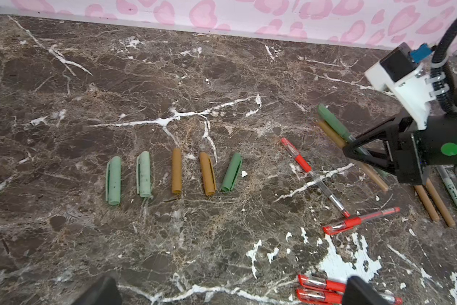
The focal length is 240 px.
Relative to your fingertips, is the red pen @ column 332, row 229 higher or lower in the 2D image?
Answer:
higher
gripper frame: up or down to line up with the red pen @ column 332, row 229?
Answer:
down
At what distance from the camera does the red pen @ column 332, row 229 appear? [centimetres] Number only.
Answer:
34.9
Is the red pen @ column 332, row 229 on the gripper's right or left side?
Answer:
right
